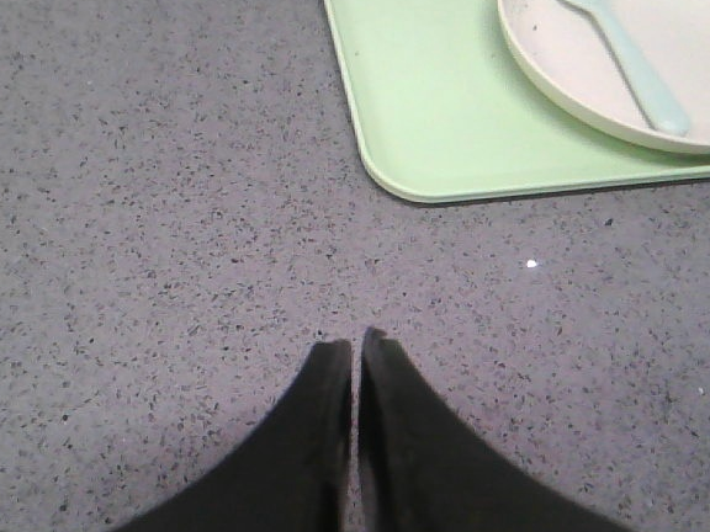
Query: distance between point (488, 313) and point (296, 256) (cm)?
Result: 9.4 centimeters.
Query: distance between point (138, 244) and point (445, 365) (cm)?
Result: 15.1 centimeters.
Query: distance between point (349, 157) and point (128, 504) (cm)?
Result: 19.1 centimeters.
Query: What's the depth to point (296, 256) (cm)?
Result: 28.7 centimeters.
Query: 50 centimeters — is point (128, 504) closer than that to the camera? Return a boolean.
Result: True
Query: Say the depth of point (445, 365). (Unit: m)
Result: 0.268 meters.
